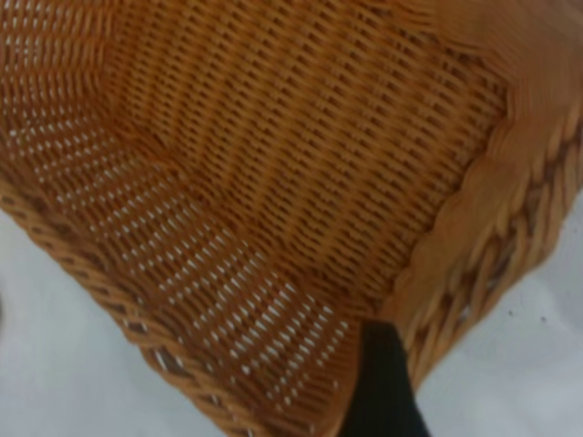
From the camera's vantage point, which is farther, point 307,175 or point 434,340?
point 307,175

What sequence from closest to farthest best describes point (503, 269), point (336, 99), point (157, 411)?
point (503, 269), point (336, 99), point (157, 411)

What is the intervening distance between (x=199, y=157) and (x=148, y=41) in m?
0.072

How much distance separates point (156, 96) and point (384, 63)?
140mm

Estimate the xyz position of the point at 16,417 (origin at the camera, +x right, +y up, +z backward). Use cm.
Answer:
(-22.6, -16.4, -46.9)

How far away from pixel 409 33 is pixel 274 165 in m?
0.091

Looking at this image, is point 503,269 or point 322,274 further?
point 322,274

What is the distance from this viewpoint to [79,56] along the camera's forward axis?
331 millimetres

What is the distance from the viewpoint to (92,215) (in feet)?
0.941

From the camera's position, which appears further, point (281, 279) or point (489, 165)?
point (281, 279)

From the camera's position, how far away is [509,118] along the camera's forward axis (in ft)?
0.733

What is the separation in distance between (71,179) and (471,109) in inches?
8.10

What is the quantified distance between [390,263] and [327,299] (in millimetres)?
39

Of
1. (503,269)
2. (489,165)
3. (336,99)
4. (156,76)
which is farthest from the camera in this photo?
(156,76)

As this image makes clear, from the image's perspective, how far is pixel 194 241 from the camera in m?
0.291

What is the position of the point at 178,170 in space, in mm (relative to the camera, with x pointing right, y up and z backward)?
(-62, 30, -317)

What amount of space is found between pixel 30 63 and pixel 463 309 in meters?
0.274

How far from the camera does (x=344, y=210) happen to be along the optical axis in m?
0.270

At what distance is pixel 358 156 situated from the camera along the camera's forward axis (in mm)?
262

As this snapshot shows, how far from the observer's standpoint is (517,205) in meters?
0.150

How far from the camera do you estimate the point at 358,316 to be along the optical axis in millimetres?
271

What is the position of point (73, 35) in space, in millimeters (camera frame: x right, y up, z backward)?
(-123, 108, -322)

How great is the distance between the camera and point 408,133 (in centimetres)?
25.0
